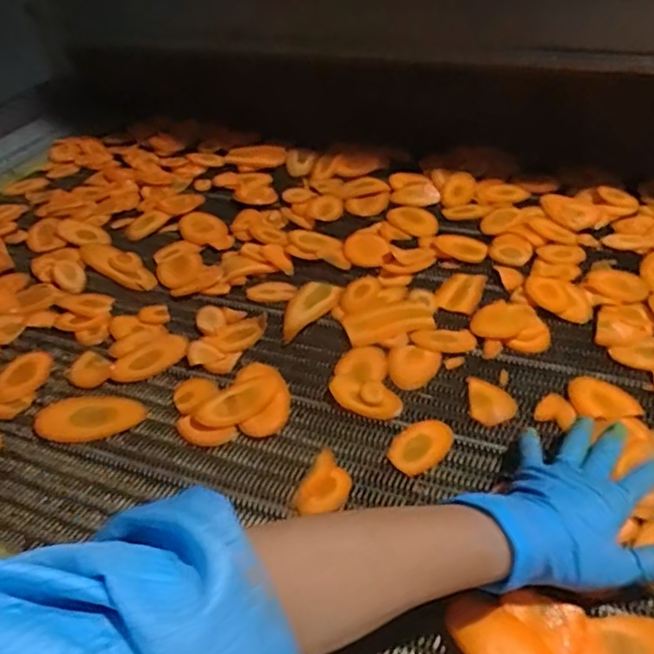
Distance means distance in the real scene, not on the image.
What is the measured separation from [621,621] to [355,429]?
9.93 inches

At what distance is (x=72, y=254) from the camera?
2.746 ft

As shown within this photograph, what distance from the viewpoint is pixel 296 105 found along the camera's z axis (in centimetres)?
118.6

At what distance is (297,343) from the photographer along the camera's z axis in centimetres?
65.6

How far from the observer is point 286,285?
2.432 feet

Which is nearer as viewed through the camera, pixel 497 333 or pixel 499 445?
pixel 499 445

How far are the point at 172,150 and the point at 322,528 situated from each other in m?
0.87

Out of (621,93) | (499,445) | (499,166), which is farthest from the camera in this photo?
(499,166)

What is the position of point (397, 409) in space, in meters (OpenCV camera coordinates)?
(0.065, 0.076, 0.572)

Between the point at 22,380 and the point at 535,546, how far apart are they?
51.9 centimetres

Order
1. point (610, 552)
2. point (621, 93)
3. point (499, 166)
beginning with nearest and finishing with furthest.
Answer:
point (610, 552) < point (621, 93) < point (499, 166)

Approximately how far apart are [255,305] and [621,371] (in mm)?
393

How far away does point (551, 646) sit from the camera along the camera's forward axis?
0.40 meters

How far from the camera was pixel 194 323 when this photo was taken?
0.69 m

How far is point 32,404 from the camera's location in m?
0.62

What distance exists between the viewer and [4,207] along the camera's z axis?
948mm

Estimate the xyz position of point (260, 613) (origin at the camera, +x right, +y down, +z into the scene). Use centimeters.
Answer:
(-2.8, 12.2, 26.3)

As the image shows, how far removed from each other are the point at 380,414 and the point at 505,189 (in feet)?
1.50

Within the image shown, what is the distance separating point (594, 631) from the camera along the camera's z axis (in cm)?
40.3

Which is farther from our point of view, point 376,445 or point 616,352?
point 616,352

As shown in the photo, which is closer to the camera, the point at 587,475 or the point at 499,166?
the point at 587,475

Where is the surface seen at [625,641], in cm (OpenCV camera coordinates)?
(19.2, 20.2, 39.7)

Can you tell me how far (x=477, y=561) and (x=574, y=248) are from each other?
50.1 cm
